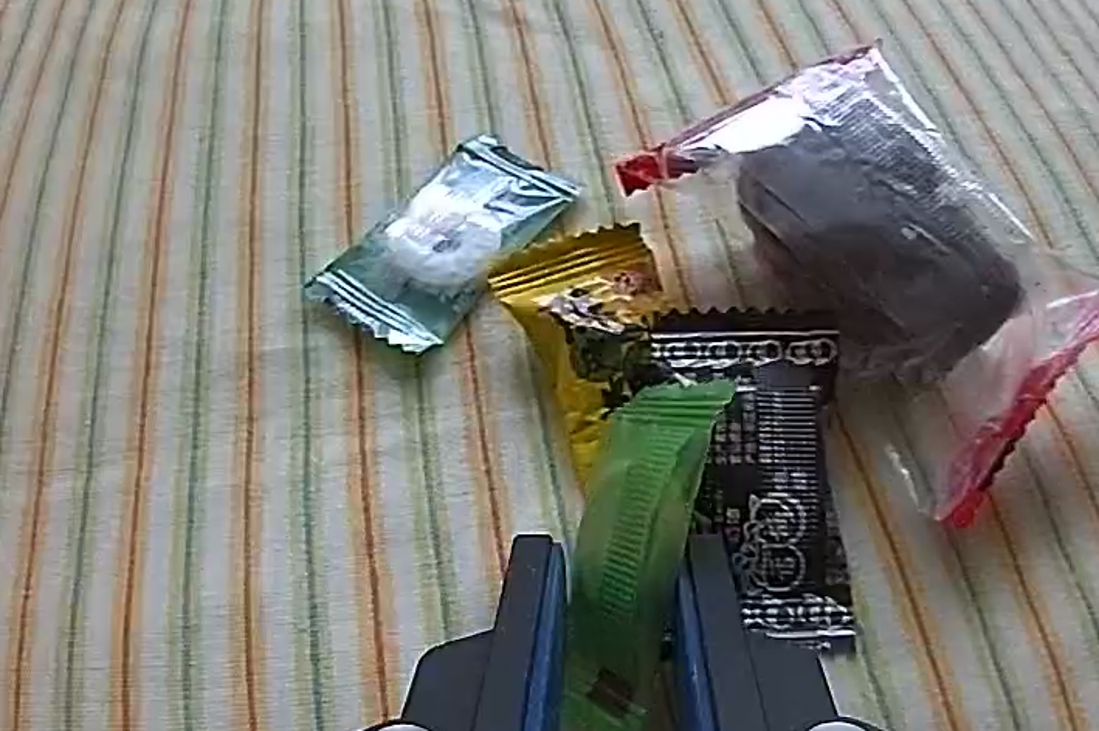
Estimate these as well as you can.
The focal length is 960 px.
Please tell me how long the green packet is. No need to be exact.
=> It's 5 cm long.
